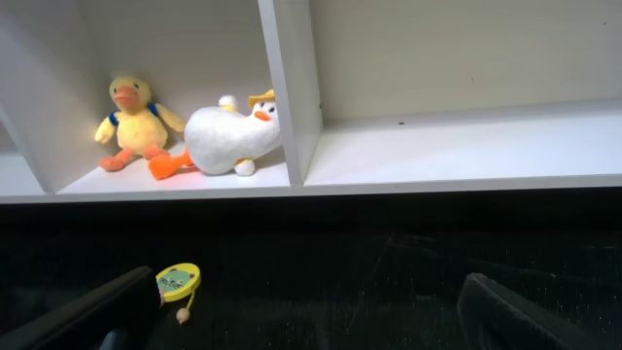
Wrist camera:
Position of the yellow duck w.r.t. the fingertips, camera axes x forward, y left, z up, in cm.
(32.1, 22.3, 9.1)
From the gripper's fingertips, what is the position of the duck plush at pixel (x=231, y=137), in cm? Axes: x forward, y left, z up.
(24.9, 8.5, 7.5)
